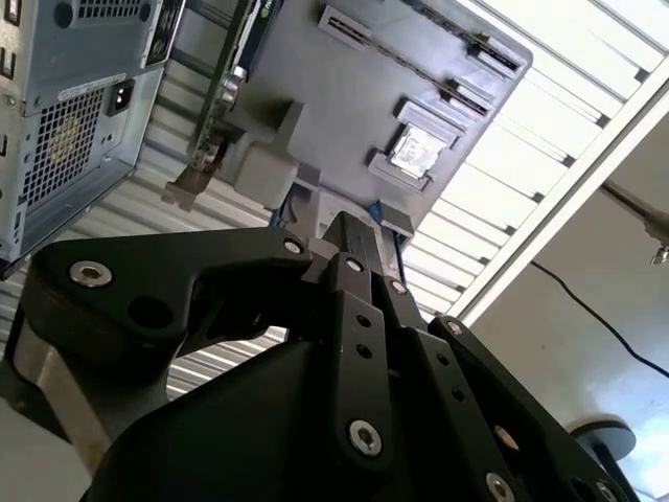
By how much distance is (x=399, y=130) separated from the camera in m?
0.341

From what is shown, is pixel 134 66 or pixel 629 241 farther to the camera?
pixel 629 241

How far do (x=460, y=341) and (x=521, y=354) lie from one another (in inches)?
65.52

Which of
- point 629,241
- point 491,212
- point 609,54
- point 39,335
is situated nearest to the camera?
point 39,335

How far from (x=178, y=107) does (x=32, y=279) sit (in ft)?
1.028

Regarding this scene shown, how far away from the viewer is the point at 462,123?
0.336 m

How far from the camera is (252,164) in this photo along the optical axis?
21.7 centimetres

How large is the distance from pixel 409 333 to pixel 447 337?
0.018 meters

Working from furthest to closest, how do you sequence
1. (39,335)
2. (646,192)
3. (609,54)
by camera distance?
(646,192) → (609,54) → (39,335)

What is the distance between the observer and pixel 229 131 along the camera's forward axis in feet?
1.104

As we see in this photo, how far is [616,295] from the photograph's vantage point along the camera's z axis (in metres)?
1.410

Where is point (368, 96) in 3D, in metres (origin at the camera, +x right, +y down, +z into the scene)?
(0.028, -0.122, 0.328)

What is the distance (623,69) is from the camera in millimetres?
323

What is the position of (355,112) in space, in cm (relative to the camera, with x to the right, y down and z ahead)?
(1.8, -11.2, 33.5)

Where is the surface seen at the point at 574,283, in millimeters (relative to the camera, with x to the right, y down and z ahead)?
(812, 114, 1382)

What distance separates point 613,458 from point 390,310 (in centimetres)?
242.1

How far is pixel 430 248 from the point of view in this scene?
41.0 cm

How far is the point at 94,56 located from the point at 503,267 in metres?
0.384

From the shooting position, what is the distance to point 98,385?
0.065 metres

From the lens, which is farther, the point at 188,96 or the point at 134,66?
the point at 188,96

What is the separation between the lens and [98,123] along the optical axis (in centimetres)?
28.8

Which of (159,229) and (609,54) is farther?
(159,229)

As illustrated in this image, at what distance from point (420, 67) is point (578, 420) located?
1992mm
